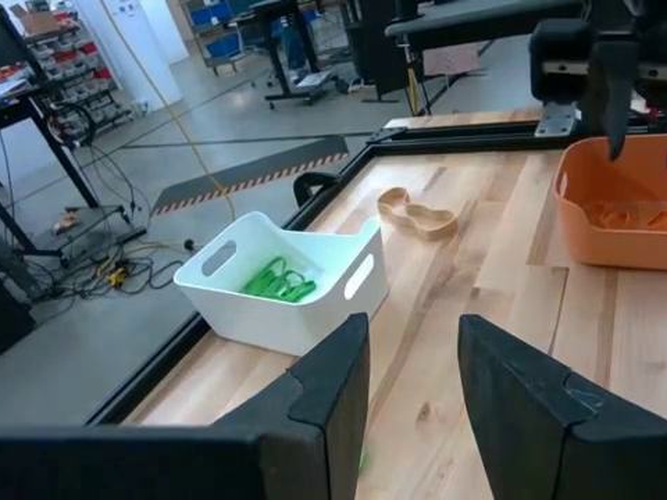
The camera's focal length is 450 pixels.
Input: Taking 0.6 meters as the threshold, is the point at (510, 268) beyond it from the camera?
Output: No.
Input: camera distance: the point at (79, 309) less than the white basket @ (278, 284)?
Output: No.
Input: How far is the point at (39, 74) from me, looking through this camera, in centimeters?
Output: About 279.0 centimeters.
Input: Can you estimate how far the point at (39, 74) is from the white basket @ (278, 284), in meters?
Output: About 2.984 meters.
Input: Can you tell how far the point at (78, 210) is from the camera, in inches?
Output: About 134.1 inches.
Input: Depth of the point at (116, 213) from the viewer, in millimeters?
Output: About 3319 millimeters.
